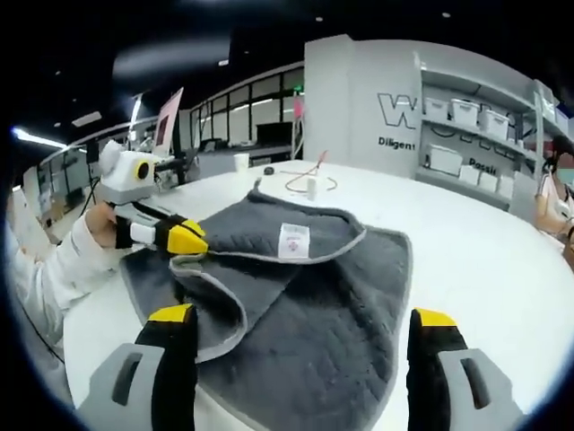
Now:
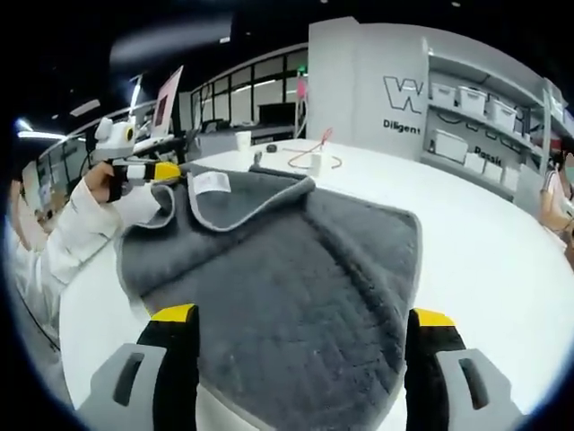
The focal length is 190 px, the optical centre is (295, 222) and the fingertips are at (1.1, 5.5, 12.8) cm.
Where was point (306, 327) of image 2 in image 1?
[301, 342]
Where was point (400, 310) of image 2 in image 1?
[388, 326]
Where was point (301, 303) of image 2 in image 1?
[297, 321]
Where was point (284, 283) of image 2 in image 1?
[281, 304]
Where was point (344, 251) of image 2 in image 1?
[337, 273]
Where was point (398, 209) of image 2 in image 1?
[390, 230]
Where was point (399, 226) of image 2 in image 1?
[390, 247]
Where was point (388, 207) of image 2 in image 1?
[380, 229]
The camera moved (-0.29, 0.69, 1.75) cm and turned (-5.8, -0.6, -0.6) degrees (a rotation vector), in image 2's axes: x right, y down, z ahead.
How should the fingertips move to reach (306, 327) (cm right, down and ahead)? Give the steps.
Same point in image 1: (301, 342)
Lens distortion: too large to triangulate
Depth by eye ≈ 13.3 cm
Right of the camera ≈ 0.8 cm
Down from the camera ≈ 8.2 cm
Offset = (right, down, depth) − fingertips = (0.8, 8.2, 13.3) − (1.1, 5.5, 12.8) = (-0.3, 2.7, 0.5) cm
Would the fingertips close on that exact spot? no
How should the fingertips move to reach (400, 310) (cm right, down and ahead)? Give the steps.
Same point in image 1: (388, 326)
Lens distortion: too large to triangulate
Depth by eye ≈ 13.9 cm
Right of the camera ≈ 9.4 cm
Down from the camera ≈ 7.8 cm
Offset = (right, down, depth) − fingertips = (9.4, 7.8, 13.9) − (1.1, 5.5, 12.8) = (8.3, 2.3, 1.1) cm
Would the fingertips close on that exact spot? no
